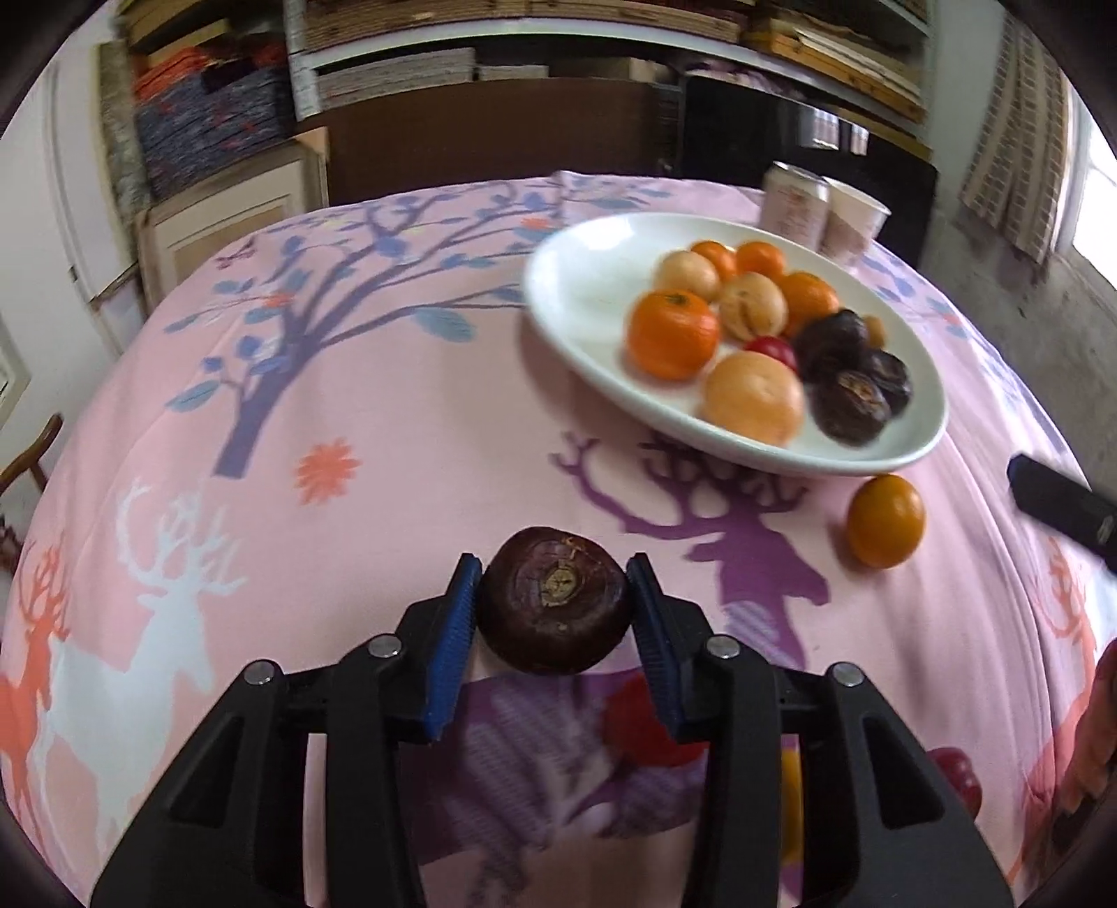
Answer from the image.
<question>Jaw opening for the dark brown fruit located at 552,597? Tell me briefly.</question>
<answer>Looks like 3.9 centimetres.</answer>
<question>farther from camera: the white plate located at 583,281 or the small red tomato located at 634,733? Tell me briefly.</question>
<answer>The white plate, I'd say.</answer>
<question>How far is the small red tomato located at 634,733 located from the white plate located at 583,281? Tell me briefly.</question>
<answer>Just about 23.3 centimetres.</answer>
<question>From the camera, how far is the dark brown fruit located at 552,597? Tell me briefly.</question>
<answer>Somewhere near 10.2 centimetres.</answer>
